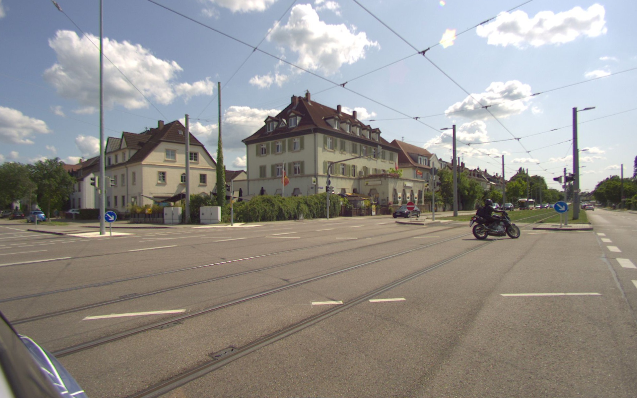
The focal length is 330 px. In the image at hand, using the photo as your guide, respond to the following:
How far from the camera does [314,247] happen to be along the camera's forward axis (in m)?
10.1

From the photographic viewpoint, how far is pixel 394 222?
20.9 m

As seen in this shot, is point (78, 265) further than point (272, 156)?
No

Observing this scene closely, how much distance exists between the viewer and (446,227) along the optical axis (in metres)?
17.0

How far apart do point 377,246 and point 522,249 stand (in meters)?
3.91

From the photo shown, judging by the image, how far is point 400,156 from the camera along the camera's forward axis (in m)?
63.5

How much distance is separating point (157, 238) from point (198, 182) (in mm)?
35389

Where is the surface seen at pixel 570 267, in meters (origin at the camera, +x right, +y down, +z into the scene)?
(5.06, 1.32, 6.52)

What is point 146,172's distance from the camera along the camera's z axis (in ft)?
138

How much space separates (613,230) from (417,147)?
62483mm

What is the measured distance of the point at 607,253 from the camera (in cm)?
792

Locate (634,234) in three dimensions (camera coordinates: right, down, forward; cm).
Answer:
(1224, 135, 1263)

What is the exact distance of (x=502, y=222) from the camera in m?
13.0

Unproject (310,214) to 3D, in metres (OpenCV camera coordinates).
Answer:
(-0.33, 1.59, 32.12)

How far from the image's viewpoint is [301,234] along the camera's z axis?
45.8ft

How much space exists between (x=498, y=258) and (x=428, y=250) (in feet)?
5.82

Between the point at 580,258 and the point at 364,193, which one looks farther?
the point at 364,193

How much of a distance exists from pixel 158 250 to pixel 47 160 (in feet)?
138

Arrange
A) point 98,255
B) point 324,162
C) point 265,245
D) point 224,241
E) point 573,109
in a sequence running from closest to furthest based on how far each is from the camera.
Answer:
point 98,255 → point 265,245 → point 224,241 → point 573,109 → point 324,162

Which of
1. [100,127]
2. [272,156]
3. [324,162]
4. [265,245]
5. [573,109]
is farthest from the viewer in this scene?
[272,156]

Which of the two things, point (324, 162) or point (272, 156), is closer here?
point (324, 162)

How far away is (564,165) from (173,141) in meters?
42.5

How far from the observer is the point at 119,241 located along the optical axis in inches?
507
